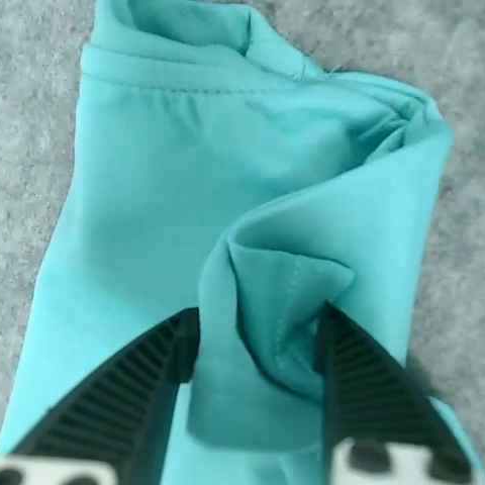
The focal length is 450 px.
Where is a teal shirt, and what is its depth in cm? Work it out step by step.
Location: (254, 186)
Endpoints: (61, 215), (416, 291)
Apparent size = √((416 - 61)² + (291 - 215)²) = 363 px
Actual size ≈ 12.1 cm
Distance from the camera = focal length · actual size / apparent size = 450 · 12.1 / 363 = 15.0 cm
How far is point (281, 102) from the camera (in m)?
0.13
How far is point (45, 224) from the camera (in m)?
0.18
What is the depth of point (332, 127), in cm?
13.1
